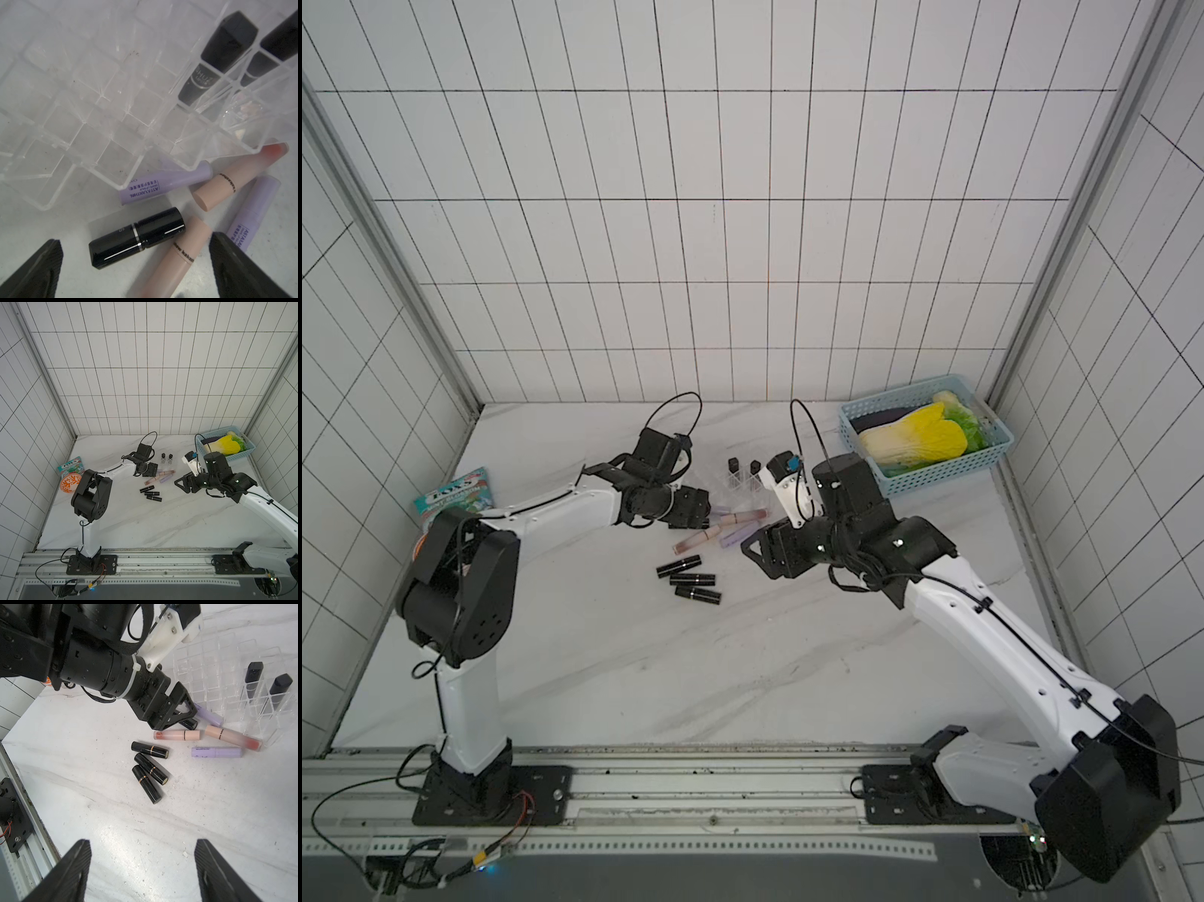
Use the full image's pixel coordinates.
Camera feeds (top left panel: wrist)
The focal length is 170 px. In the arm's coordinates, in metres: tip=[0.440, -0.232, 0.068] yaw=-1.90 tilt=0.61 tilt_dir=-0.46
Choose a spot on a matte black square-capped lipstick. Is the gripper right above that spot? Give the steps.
Matte black square-capped lipstick: at (212, 62)
Going straight down, the gripper lands at: (121, 221)
Gap right in the picture ≈ 0.053 m
Gap up in the picture ≈ 0.101 m
Picture right, in the arm's axes = (cos(yaw), sin(yaw)) = (cos(-1.90), sin(-1.90)) = (-0.323, -0.946)
Picture up, in the arm's axes = (-sin(yaw), cos(yaw)) = (0.946, -0.323)
Move = gap right × picture right + gap up × picture up = 0.053 × (-0.323, -0.946) + 0.101 × (0.946, -0.323) = (0.078, -0.083) m
Goal = tip + move = (0.440, -0.232) + (0.078, -0.083) = (0.518, -0.315) m
Distance to move = √(0.078² + (-0.083)²) = 0.114 m
Lined up (within 0.02 m)? 0.114 ≥ 0.02, so no
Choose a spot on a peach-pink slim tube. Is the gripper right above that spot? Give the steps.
Peach-pink slim tube: at (181, 255)
Going straight down, the gripper lands at: (121, 221)
Gap right in the picture ≈ 0.045 m
Gap up in the picture ≈ -0.021 m
Picture right, in the arm's axes = (cos(yaw), sin(yaw)) = (cos(-1.90), sin(-1.90)) = (-0.323, -0.946)
Picture up, in the arm's axes = (-sin(yaw), cos(yaw)) = (0.946, -0.323)
Move = gap right × picture right + gap up × picture up = 0.045 × (-0.323, -0.946) + (-0.021) × (0.946, -0.323) = (-0.034, -0.036) m
Goal = tip + move = (0.440, -0.232) + (-0.034, -0.036) = (0.406, -0.268) m
Distance to move = √((-0.034)² + (-0.036)²) = 0.050 m
Lined up (within 0.02 m)? 0.050 ≥ 0.02, so no
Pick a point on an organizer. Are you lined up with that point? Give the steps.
Organizer: at (24, 155)
Going straight down, the gripper lands at: (121, 221)
Gap right in the picture ≈ -0.083 m
Gap up in the picture ≈ 0.053 m
Picture right, in the arm's axes = (cos(yaw), sin(yaw)) = (cos(-1.90), sin(-1.90)) = (-0.323, -0.946)
Picture up, in the arm's axes = (-sin(yaw), cos(yaw)) = (0.946, -0.323)
Move = gap right × picture right + gap up × picture up = -0.083 × (-0.323, -0.946) + 0.053 × (0.946, -0.323) = (0.077, 0.061) m
Goal = tip + move = (0.440, -0.232) + (0.077, 0.061) = (0.517, -0.171) m
Distance to move = √(0.077² + 0.061²) = 0.098 m
Lined up (within 0.02 m)? 0.098 ≥ 0.02, so no
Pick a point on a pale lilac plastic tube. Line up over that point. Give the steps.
Pale lilac plastic tube: at (163, 185)
Going straight down, the gripper lands at: (121, 221)
Gap right in the picture ≈ 0.034 m
Gap up in the picture ≈ 0.028 m
Picture right, in the arm's axes = (cos(yaw), sin(yaw)) = (cos(-1.90), sin(-1.90)) = (-0.323, -0.946)
Picture up, in the arm's axes = (-sin(yaw), cos(yaw)) = (0.946, -0.323)
Move = gap right × picture right + gap up × picture up = 0.034 × (-0.323, -0.946) + 0.028 × (0.946, -0.323) = (0.016, -0.041) m
Goal = tip + move = (0.440, -0.232) + (0.016, -0.041) = (0.456, -0.273) m
Distance to move = √(0.016² + (-0.041)²) = 0.044 m
Lined up before the move (within 0.02 m)? 0.044 ≥ 0.02, so no
